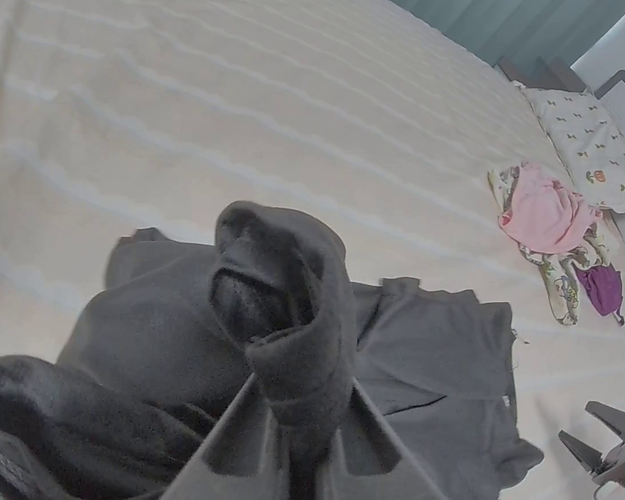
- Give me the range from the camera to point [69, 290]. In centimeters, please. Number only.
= 16.6
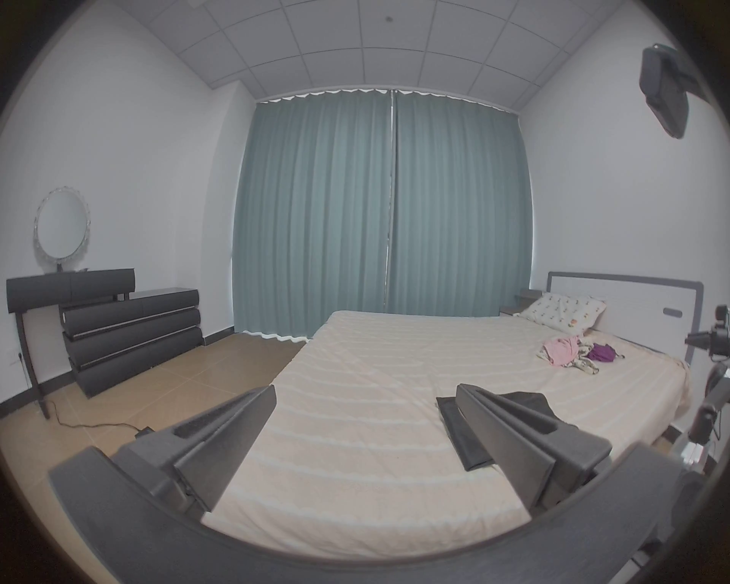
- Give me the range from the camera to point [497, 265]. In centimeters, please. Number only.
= 182.6
